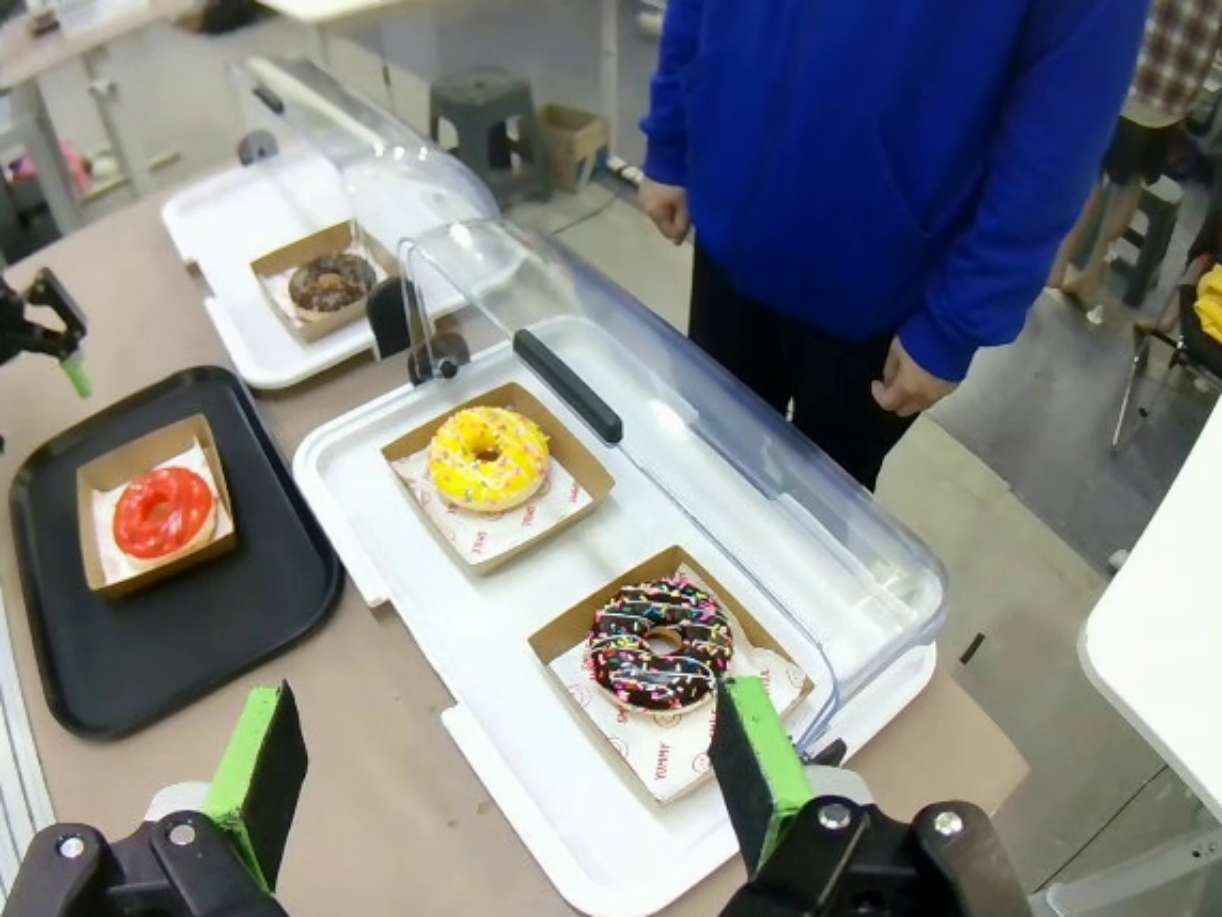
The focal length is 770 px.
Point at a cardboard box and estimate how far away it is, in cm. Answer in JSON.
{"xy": [131, 460], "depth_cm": 63.5}
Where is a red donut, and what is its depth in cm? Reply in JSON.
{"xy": [163, 511], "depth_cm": 57.6}
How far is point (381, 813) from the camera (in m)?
0.45
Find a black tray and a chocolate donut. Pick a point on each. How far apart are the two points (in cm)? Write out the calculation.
Black tray: pixel (124, 661), depth: about 51.8 cm
Chocolate donut: pixel (671, 610), depth: about 49.0 cm
Gap in the image plane: about 41.2 cm
Depth gap = 51.8 - 49.0 = 2.8 cm
Total distance = sqrt(gap in the image plane^2 + depth gap^2) = sqrt(41.2^2 + 2.8^2) = 41.3 cm
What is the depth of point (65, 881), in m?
0.07
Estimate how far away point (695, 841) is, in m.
0.42
